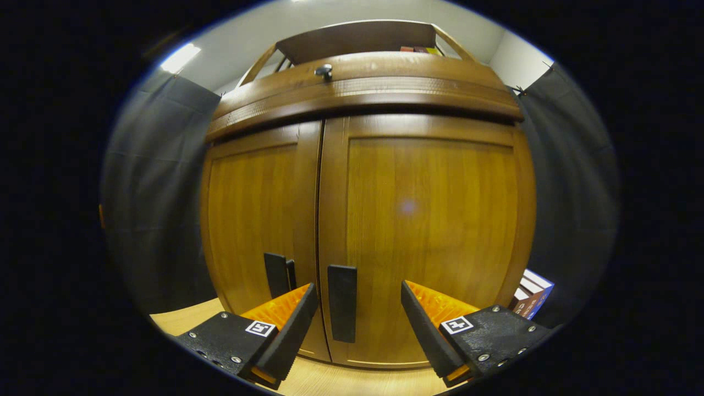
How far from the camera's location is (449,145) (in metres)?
0.18

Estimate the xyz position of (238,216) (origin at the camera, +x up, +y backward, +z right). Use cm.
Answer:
(-2.7, -25.2, -19.4)

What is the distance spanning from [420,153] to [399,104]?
0.270 ft

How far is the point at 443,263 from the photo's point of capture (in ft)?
0.59

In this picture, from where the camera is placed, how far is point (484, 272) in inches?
6.50

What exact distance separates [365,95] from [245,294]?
44.5cm

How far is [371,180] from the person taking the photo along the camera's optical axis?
0.20 metres

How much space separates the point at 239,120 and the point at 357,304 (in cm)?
39.7

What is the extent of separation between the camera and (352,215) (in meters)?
0.21

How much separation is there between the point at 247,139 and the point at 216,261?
0.28 metres

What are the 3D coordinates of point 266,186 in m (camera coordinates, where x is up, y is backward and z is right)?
(0.028, -0.241, -0.130)

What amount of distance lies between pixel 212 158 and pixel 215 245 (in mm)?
202

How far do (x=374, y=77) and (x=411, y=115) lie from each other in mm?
93

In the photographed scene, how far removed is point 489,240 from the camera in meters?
0.17

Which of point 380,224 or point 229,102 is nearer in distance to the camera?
point 380,224

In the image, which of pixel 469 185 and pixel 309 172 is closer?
pixel 469 185

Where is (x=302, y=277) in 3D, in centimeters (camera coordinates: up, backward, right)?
(-12.4, -22.7, -7.4)

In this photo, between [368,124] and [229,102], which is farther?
[229,102]

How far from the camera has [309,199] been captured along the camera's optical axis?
0.23m

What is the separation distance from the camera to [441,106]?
17.9 cm

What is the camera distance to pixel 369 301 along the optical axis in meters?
0.20
